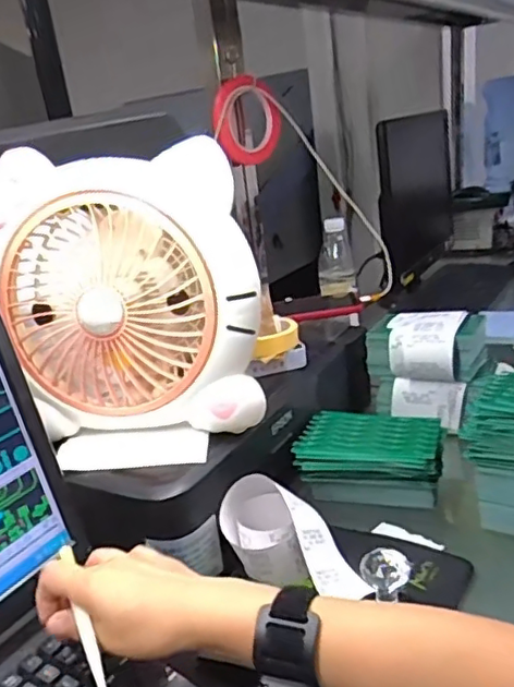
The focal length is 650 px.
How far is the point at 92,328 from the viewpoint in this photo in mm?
554

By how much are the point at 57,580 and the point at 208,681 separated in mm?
141

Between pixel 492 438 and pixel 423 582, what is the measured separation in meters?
0.14

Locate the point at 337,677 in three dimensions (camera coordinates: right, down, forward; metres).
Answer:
(0.044, 0.184, 0.344)

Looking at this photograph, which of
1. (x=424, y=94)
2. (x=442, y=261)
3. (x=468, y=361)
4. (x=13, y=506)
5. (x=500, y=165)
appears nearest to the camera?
(x=13, y=506)

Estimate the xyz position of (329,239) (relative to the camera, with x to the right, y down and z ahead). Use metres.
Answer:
(0.120, -0.172, 1.107)

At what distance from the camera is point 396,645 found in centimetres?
33.8

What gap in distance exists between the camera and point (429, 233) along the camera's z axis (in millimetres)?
1518

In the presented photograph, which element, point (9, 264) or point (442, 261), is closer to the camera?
point (9, 264)

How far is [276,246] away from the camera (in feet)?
6.09

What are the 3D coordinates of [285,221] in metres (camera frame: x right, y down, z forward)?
(0.083, -0.352, 1.939)

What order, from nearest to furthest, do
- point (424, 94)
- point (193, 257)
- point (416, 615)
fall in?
point (416, 615)
point (193, 257)
point (424, 94)

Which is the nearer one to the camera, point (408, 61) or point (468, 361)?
point (468, 361)

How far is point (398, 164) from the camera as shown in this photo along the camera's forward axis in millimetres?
1471

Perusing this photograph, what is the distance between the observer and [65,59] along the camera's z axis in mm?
2646

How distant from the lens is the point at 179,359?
0.57 meters

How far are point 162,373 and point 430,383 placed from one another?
1.223 ft

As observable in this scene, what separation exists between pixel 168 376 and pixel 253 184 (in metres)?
0.50

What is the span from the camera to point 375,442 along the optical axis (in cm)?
65.0

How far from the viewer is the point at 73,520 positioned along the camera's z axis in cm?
52.4

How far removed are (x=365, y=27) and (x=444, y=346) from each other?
3.962 ft

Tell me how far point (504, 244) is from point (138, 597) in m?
1.57

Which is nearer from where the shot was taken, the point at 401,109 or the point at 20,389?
the point at 20,389
